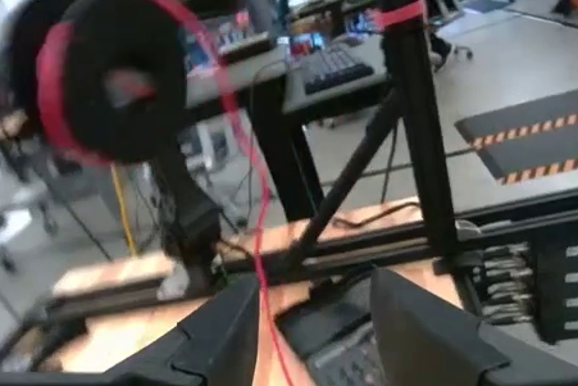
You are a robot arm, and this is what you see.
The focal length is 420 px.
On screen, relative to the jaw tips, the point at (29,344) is lower.
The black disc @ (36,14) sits 252 mm from the gripper's fingertips.
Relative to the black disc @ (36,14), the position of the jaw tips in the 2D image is lower.
